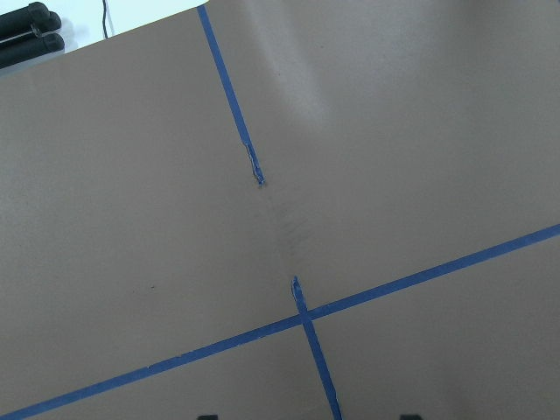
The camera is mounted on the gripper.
Quick one: depth of the surface at column 335, row 150?
(A) 18 inches (B) 7 inches (C) 11 inches (D) 29 inches
(A)
Tell me how far it is between the surface at column 275, row 136 and the surface at column 54, row 398.
(A) 4 inches (B) 6 inches (C) 14 inches (D) 10 inches
(C)
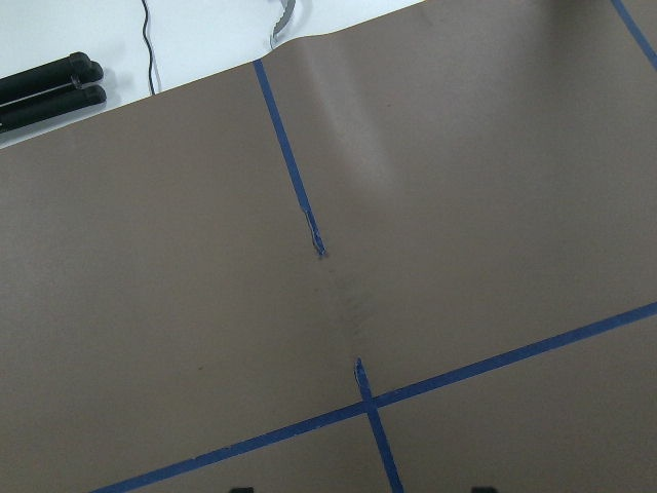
Quick one: depth of the surface at column 165, row 365?
(A) 32 inches (B) 18 inches
(B)
Tell me how far it is between the surface at column 210, row 193 and the surface at column 615, row 470.
(A) 29 inches (B) 18 inches
(B)
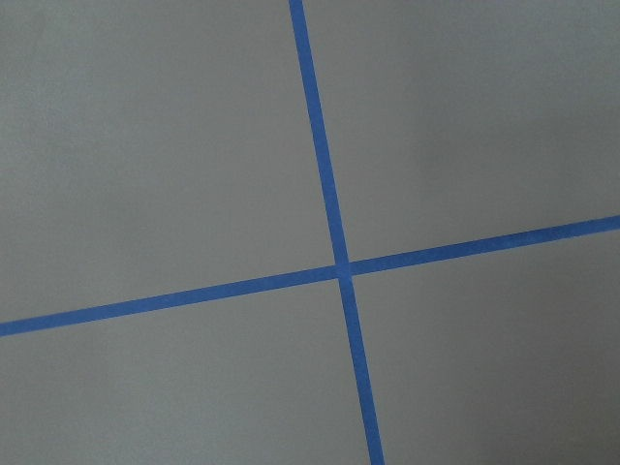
Quick one: depth of the surface at column 480, row 223?
(A) 8 inches (B) 13 inches
(B)
Tell me how far it is between the surface at column 480, row 223 and the surface at column 139, row 235.
(A) 20 inches (B) 10 inches
(B)
